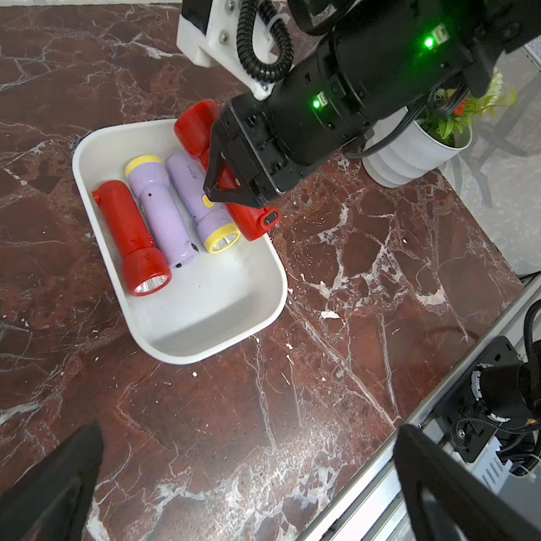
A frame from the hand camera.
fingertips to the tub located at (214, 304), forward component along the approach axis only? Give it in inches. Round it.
9 in
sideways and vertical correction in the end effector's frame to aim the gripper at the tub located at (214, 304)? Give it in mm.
37 mm left and 107 mm down
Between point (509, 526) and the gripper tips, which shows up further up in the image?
the gripper tips
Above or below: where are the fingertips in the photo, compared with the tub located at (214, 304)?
below
